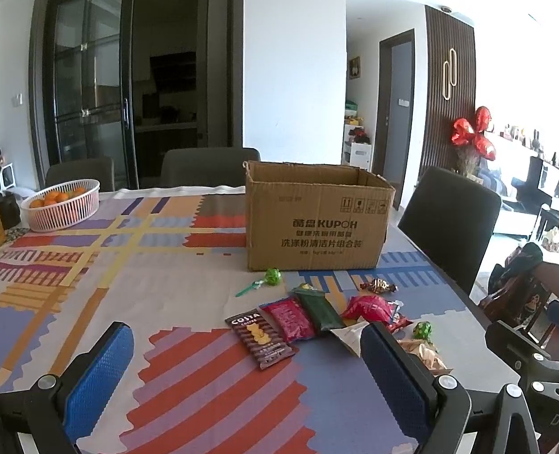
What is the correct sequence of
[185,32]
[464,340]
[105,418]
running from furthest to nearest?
[185,32]
[464,340]
[105,418]

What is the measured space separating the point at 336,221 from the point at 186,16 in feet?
6.70

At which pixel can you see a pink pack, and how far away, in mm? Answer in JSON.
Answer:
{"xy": [288, 320], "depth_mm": 328}

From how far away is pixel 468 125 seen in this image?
2129mm

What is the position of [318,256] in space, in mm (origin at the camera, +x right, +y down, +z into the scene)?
(64, 47, 445)

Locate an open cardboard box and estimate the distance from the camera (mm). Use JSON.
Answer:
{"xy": [317, 215], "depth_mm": 410}

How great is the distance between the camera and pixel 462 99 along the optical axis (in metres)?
2.15

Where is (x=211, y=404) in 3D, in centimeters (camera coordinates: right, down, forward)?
(-6.3, 17.4, 22.3)

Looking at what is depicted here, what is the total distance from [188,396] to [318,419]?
0.433ft

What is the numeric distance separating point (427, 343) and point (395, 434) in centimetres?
14.2

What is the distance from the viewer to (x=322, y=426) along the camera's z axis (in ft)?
0.69

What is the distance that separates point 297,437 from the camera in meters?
0.20

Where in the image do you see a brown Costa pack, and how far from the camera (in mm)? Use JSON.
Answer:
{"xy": [261, 338], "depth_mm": 305}

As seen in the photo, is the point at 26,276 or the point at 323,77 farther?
the point at 323,77

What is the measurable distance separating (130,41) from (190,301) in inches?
70.51

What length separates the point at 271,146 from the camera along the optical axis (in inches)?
62.19

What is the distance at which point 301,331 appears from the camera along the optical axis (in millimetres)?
316

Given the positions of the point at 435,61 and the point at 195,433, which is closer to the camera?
the point at 195,433

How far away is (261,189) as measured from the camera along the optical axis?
0.38 meters

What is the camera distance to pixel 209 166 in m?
0.97
